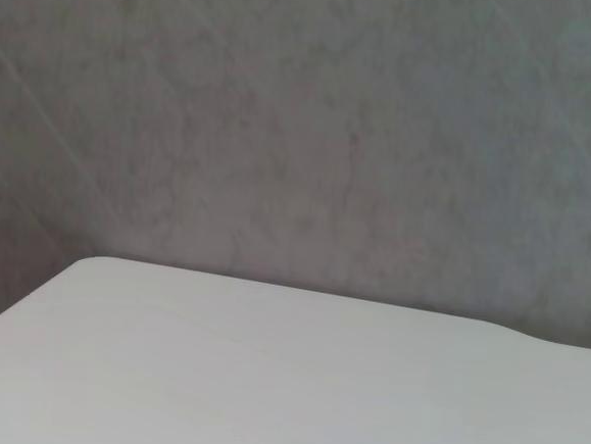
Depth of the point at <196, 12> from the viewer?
52.2 centimeters

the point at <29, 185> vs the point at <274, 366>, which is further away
The point at <29, 185>

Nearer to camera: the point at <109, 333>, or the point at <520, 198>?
The point at <109, 333>

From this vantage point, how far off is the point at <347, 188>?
54.1 centimeters

